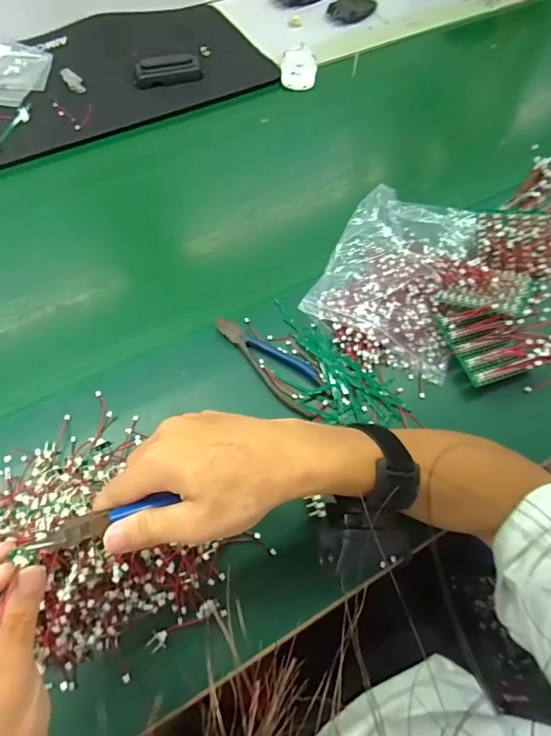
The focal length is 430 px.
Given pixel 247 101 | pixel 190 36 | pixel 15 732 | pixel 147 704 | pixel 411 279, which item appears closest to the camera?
pixel 15 732

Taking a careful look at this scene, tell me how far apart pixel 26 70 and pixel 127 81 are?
17.0cm

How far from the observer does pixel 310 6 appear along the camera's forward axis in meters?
0.841

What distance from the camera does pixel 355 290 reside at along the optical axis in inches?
19.19

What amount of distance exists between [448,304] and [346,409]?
162 mm

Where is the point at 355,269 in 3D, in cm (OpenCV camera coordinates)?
(9.6, -11.8, 51.6)

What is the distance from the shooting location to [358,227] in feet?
1.804

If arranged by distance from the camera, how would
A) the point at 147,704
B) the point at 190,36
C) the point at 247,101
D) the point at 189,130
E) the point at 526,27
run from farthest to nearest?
1. the point at 526,27
2. the point at 190,36
3. the point at 247,101
4. the point at 189,130
5. the point at 147,704

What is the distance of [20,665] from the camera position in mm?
216

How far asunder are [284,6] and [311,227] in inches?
22.77

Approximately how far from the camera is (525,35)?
2.848ft

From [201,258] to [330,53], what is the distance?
455mm

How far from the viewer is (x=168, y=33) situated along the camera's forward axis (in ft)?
2.583

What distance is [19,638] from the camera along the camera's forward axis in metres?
0.219

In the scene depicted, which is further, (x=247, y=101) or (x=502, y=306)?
(x=247, y=101)

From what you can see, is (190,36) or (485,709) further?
(190,36)

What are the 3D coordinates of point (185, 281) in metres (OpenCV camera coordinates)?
(-0.139, -0.133, 0.666)

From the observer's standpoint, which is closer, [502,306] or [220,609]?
[220,609]

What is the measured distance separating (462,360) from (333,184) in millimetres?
297

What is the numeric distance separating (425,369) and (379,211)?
227mm

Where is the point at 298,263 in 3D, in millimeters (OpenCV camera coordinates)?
(33, -148, 609)

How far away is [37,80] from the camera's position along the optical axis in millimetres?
716

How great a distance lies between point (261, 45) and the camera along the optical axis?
78.3 centimetres
